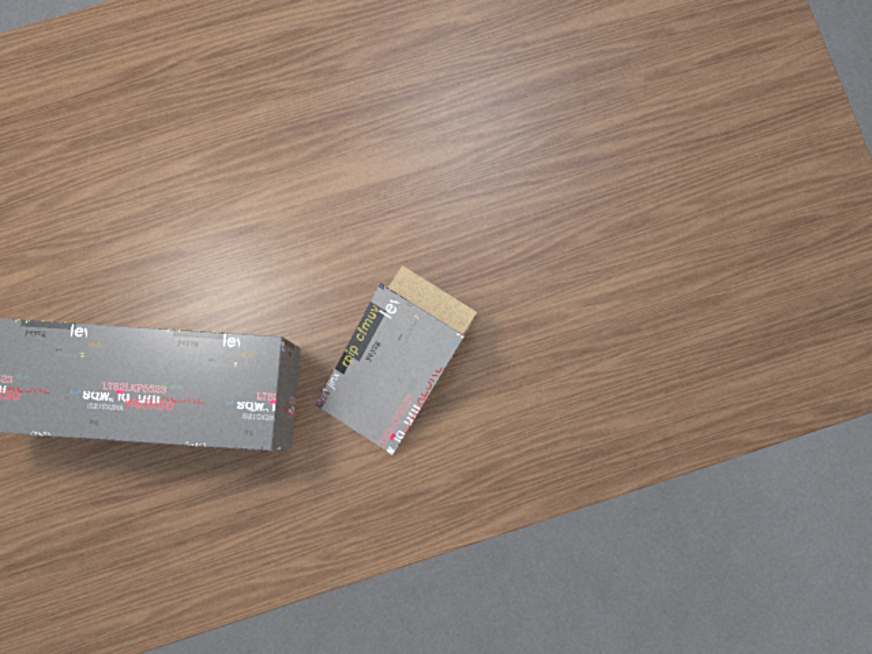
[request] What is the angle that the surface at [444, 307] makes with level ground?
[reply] about 0°
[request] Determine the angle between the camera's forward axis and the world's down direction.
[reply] about 8°
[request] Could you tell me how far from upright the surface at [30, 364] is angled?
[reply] about 90°
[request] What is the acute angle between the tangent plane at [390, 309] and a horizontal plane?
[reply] about 30°
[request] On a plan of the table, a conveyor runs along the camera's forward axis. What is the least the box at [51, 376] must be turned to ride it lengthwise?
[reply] about 84°
